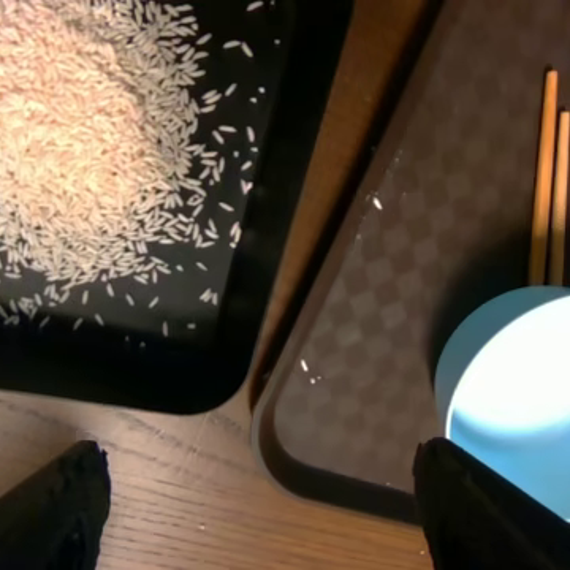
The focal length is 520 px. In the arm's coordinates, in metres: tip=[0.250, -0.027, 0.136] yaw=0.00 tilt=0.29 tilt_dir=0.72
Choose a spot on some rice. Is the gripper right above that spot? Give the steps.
Rice: at (32, 143)
Spot straight below the gripper: (184, 277)
Offset right in the picture ≈ -0.059 m
Offset up in the picture ≈ 0.057 m
Picture right, in the arm's axes = (cos(yaw), sin(yaw)) = (cos(0.00), sin(0.00)) = (1.000, 0.000)
Picture up, in the arm's axes = (-sin(yaw), cos(yaw)) = (0.000, 1.000)
Move = offset right × picture right + offset up × picture up = -0.059 × (1.000, 0.000) + 0.057 × (0.000, 1.000) = (-0.059, 0.057) m
Goal = tip + move = (0.250, -0.027) + (-0.059, 0.057) = (0.191, 0.030) m
Length of the move = √((-0.059)² + 0.057²) = 0.082 m
Lined up (within 0.02 m)? 0.082 ≥ 0.02, so no
